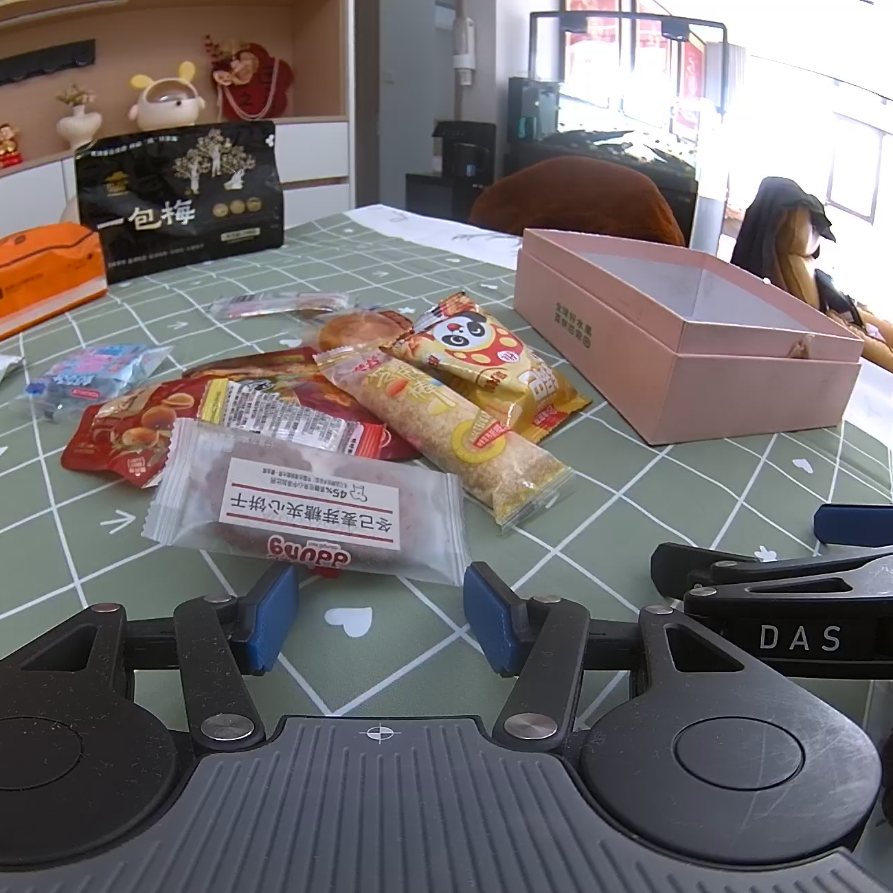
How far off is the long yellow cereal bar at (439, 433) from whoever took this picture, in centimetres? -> 21.2
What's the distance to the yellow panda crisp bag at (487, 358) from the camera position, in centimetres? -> 25.0
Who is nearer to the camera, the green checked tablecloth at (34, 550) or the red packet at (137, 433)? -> green checked tablecloth
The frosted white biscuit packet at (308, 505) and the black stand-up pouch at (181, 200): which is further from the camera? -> black stand-up pouch
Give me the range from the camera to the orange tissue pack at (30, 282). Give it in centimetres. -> 37.4
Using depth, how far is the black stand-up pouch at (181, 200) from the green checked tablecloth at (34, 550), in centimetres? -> 45.6
